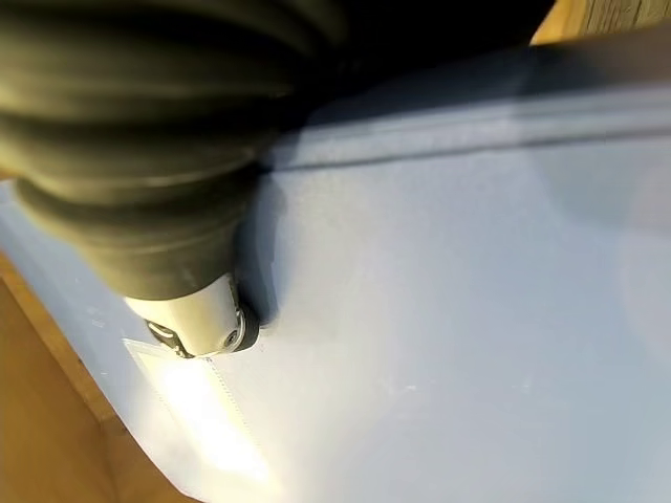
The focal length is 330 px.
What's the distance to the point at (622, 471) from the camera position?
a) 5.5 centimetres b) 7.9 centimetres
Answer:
b)
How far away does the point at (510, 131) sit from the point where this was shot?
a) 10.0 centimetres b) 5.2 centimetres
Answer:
b)
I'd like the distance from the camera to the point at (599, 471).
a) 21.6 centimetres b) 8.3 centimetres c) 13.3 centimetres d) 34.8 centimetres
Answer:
b)
